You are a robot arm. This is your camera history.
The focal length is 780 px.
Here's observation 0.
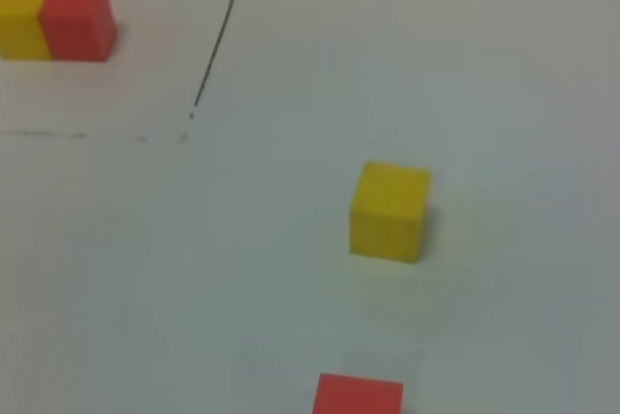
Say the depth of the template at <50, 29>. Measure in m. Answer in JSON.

{"answer_m": 0.572}

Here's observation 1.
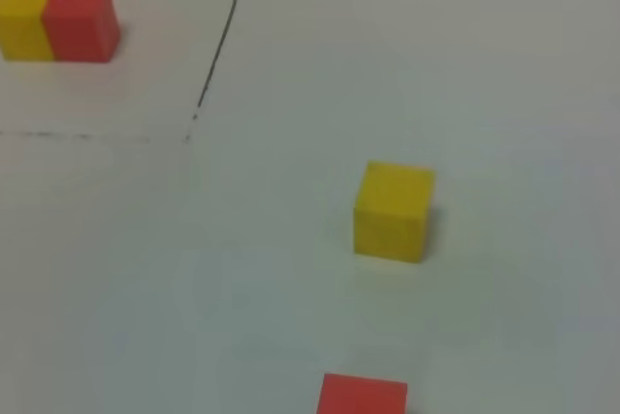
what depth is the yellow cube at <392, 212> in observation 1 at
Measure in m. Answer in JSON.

{"answer_m": 0.439}

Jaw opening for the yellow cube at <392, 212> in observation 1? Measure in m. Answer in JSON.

{"answer_m": 0.041}

